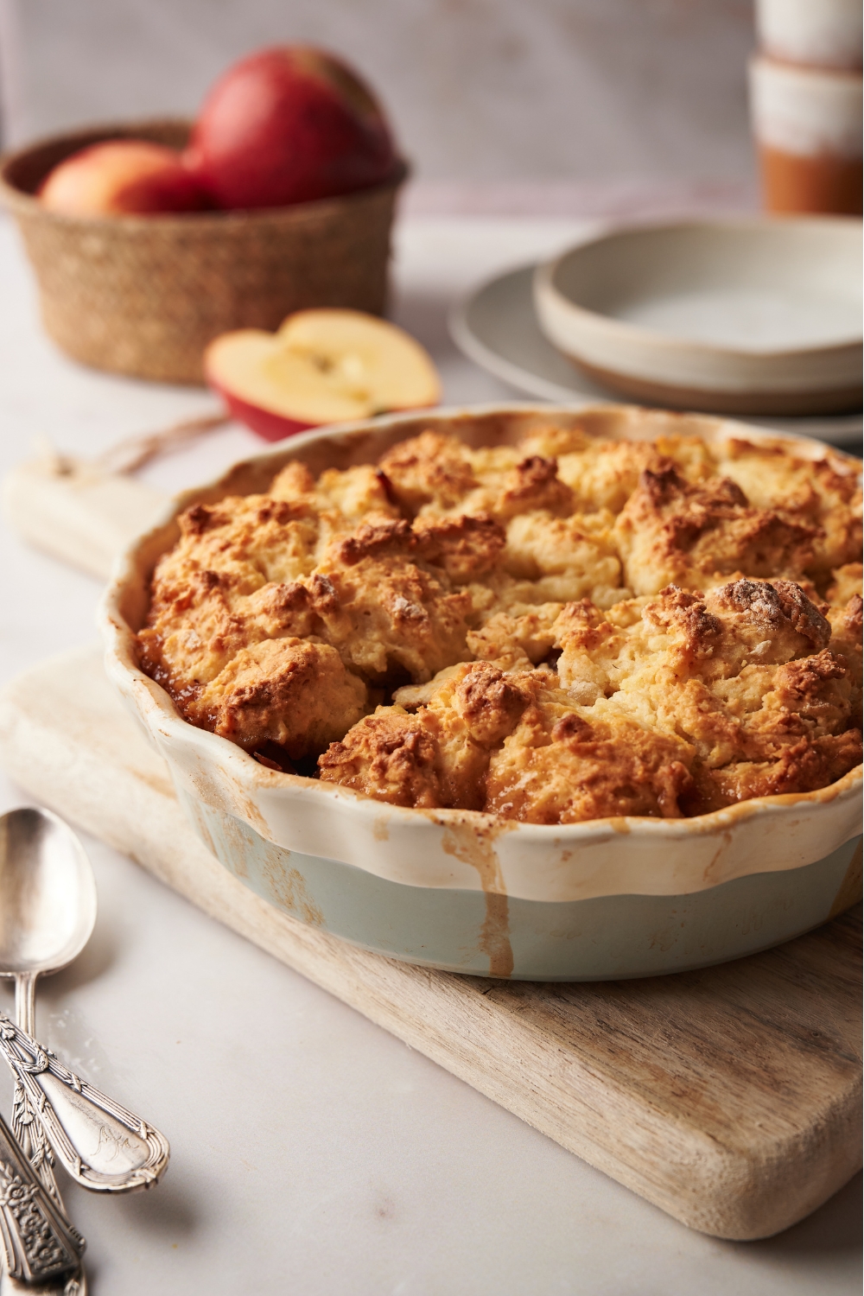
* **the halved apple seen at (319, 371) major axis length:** 8 centimeters.
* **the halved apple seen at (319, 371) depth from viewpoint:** 64 centimeters.
